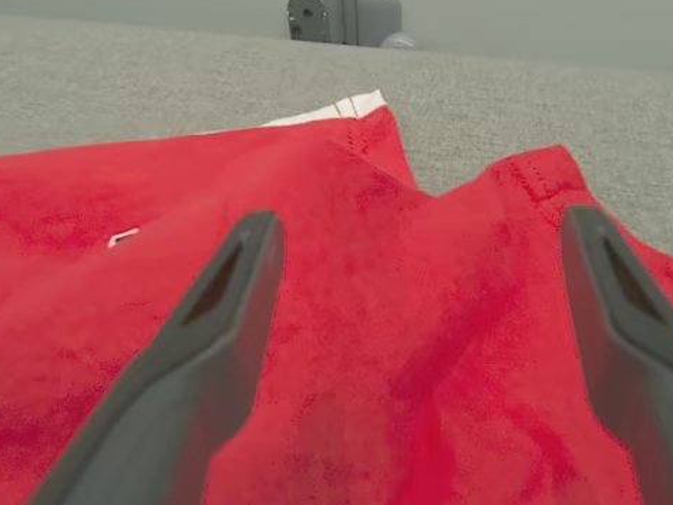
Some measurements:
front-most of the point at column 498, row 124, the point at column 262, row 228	point at column 262, row 228
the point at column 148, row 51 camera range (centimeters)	31.8
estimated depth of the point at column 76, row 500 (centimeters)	6.7
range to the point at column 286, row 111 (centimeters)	26.9
